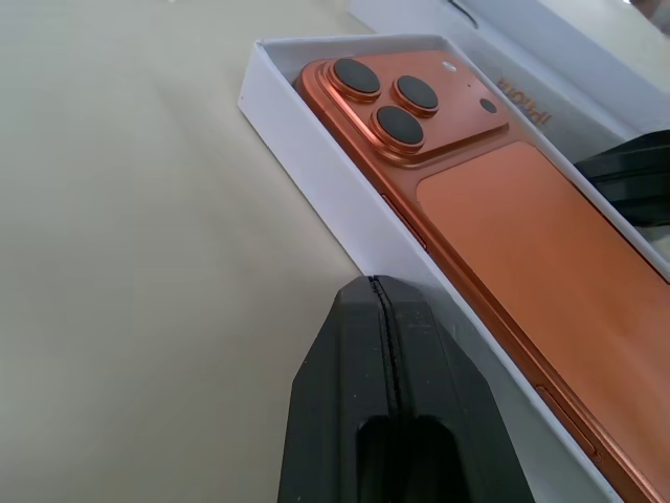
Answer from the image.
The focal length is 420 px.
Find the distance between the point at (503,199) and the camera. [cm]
11.7 cm
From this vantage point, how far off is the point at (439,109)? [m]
0.128 m
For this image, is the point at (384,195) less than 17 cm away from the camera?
yep
